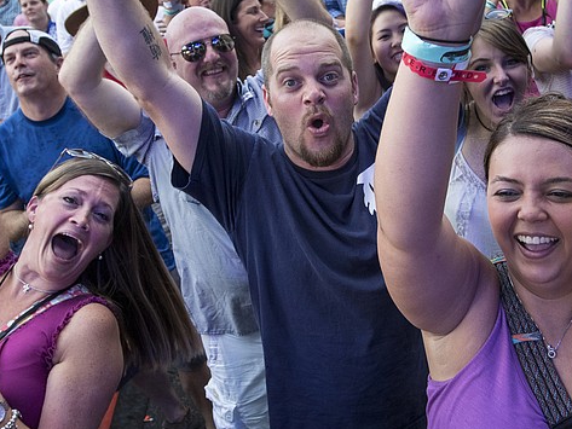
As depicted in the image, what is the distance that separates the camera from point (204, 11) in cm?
301

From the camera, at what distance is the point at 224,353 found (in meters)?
2.79

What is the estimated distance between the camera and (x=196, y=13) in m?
2.99

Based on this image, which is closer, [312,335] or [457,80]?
[457,80]

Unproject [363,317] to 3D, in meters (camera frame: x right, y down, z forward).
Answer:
(0.22, 0.29, 1.96)

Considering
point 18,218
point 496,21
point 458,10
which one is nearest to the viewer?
point 458,10

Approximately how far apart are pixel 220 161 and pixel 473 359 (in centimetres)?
97

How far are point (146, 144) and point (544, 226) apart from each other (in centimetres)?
170

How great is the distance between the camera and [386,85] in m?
3.29

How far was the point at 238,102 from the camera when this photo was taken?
3.03m

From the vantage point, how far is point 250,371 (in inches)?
109

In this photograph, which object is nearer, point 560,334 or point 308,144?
point 560,334

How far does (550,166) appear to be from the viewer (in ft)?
4.77

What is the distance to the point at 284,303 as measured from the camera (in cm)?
204

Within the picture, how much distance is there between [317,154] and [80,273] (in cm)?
95

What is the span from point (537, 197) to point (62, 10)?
18.7 feet

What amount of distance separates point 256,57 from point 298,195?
1899mm

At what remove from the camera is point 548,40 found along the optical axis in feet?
9.03

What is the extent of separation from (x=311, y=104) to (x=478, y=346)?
36.5 inches

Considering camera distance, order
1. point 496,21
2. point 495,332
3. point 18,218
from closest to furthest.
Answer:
point 495,332
point 496,21
point 18,218

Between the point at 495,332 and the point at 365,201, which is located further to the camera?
the point at 365,201

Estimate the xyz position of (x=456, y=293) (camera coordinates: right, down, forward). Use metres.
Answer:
(0.36, 0.16, 1.42)

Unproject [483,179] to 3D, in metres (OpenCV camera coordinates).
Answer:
(0.68, -0.12, 2.30)
